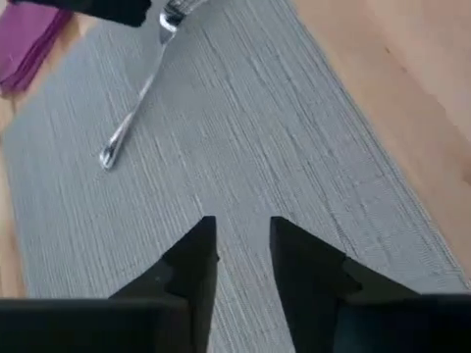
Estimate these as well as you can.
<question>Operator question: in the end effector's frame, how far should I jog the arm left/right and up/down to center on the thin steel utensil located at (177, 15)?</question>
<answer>To line the gripper up with the thin steel utensil located at (177, 15) in its own frame, it should move 4.2 centimeters to the left and 8.9 centimeters up.</answer>
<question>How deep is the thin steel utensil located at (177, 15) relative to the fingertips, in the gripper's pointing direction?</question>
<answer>Close to 19.4 centimeters.</answer>
